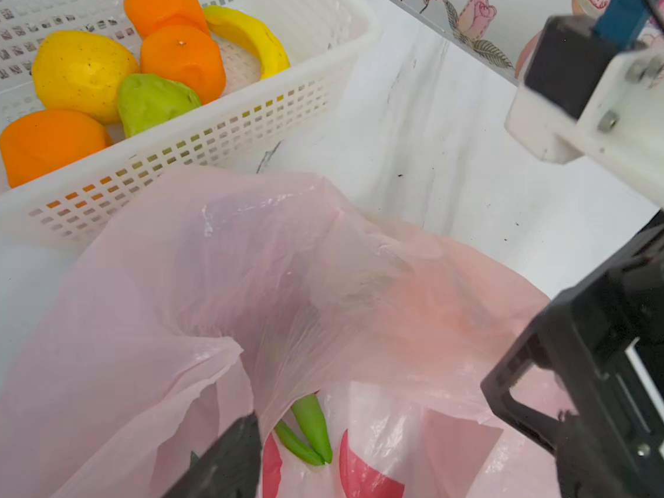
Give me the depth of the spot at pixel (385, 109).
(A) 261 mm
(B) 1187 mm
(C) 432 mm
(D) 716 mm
(C)
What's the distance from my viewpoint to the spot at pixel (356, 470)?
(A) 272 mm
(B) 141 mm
(A)
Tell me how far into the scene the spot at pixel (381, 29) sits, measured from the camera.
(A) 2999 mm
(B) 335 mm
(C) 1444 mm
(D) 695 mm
(B)
